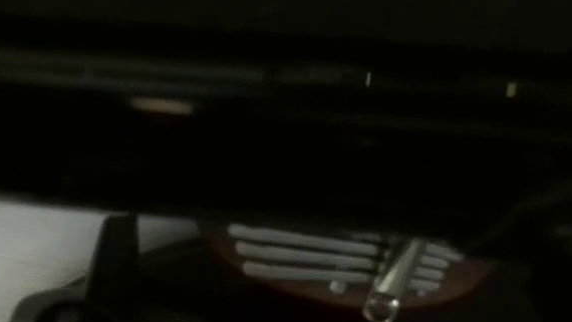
[request] How far is pixel 244,214 from where the picture was taken, in mm? Leave out the unit.
[reply] 87
[request] depth of pixel 21,279
[mm] Leave out the unit.
[reply] 211
[request] How far away does pixel 80,259 sit from the point where this was shot, in mm? Leave out the unit.
[reply] 206
[request] Under 500 mm from the camera, pixel 53,271? (Y/N)
[reply] Y.
[request] does pixel 9,294 exceed 400 mm in distance from the camera
(Y/N)
[reply] N.
